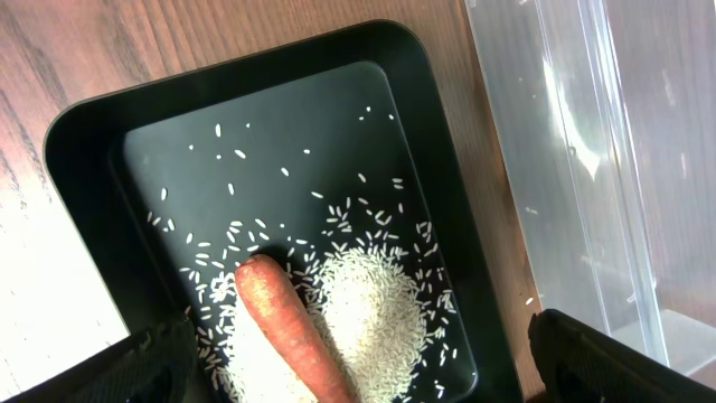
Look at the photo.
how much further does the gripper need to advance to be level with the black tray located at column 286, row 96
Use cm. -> around 15cm
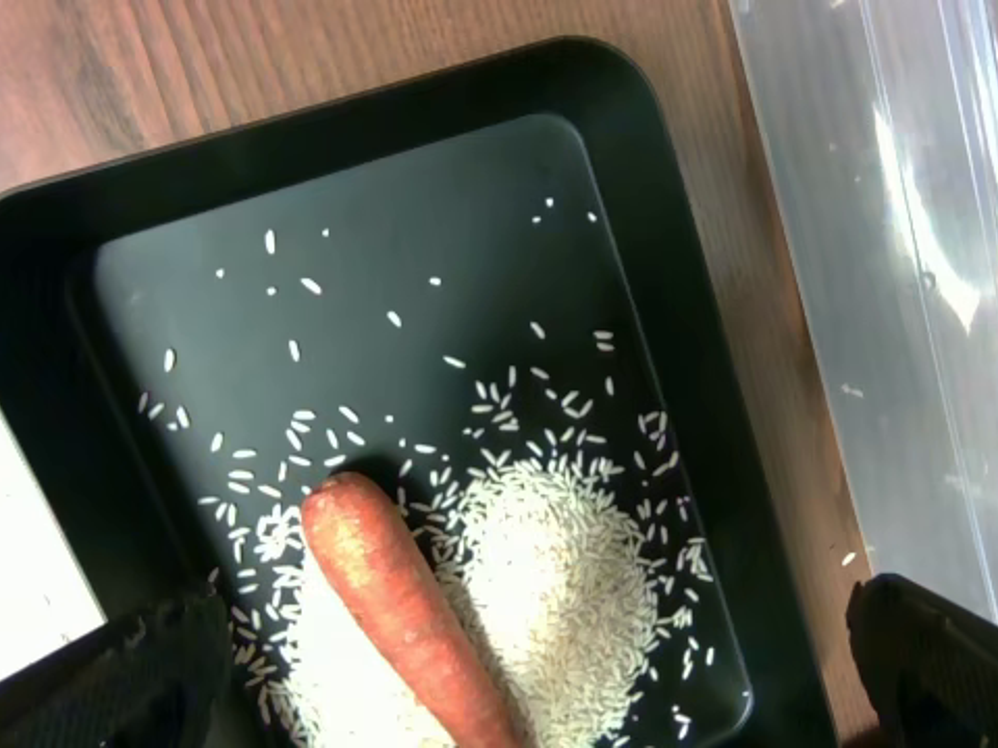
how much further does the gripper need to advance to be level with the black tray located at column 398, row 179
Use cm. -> around 15cm
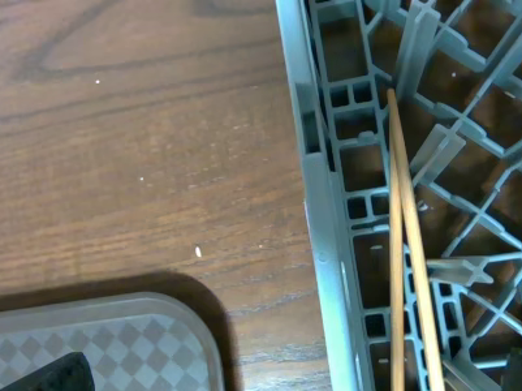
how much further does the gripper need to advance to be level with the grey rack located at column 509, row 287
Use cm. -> around 12cm
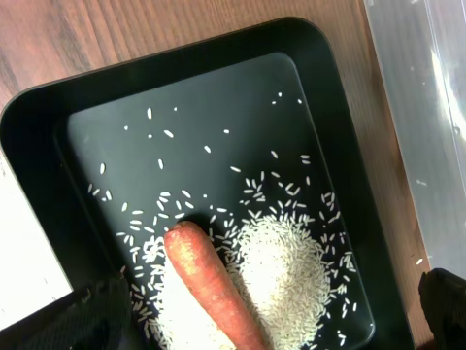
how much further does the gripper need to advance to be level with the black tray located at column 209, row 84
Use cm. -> around 15cm
